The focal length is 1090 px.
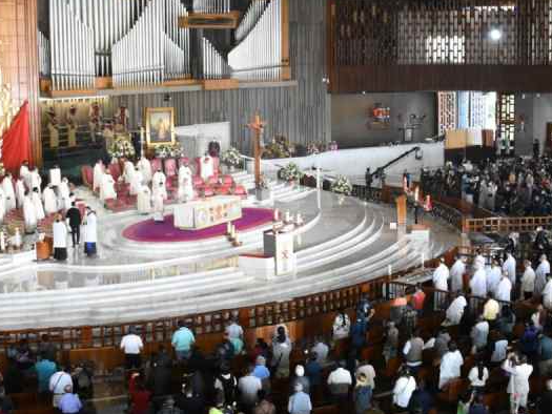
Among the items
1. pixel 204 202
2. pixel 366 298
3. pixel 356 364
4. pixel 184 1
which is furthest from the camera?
pixel 184 1

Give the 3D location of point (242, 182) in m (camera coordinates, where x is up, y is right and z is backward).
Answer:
(0.65, -0.87, -28.61)

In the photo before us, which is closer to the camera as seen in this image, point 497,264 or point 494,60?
point 497,264

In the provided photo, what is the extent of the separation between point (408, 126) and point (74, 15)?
620 inches

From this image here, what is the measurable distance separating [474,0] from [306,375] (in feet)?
84.0

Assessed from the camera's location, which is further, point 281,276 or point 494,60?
point 494,60

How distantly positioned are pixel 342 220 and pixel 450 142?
16154 millimetres

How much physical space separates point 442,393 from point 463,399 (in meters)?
1.06

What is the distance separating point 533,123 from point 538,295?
73.1 ft

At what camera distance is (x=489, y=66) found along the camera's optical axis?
119 feet

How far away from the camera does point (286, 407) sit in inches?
527

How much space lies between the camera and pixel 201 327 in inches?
647

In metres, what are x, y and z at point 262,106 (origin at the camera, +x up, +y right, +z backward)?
(3.22, -0.43, -34.96)

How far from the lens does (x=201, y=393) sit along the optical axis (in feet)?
41.1

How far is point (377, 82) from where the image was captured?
37318 mm

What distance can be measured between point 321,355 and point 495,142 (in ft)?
91.1

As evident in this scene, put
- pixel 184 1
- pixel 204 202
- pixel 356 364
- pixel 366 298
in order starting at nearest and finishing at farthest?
pixel 356 364 → pixel 366 298 → pixel 204 202 → pixel 184 1

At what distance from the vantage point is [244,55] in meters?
33.6

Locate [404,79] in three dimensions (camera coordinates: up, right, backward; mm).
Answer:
(4388, 4407, -37230)

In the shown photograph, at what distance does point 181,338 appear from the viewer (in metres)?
14.9

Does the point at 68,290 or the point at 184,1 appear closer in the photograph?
the point at 68,290

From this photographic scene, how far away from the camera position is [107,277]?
63.7 feet

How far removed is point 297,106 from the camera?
36.1 m
